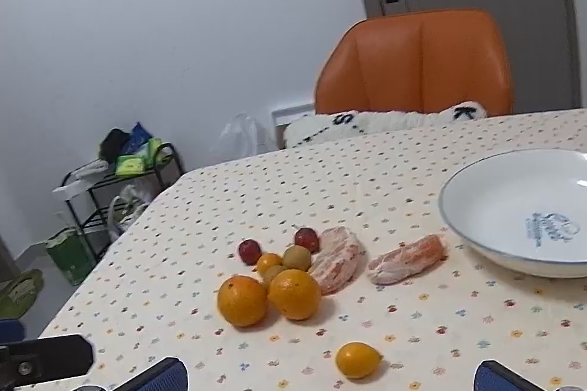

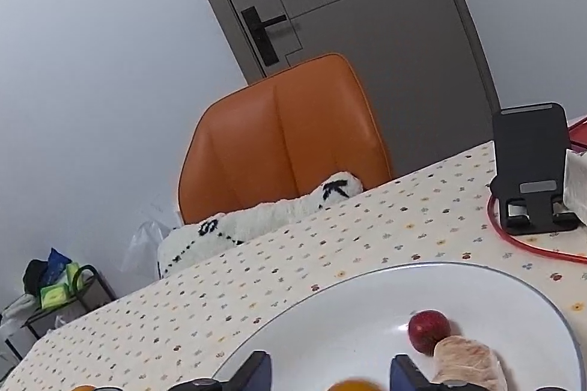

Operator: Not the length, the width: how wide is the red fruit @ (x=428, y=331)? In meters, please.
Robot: 0.024
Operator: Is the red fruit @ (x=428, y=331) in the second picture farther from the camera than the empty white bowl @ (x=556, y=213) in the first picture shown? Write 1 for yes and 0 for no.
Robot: 0
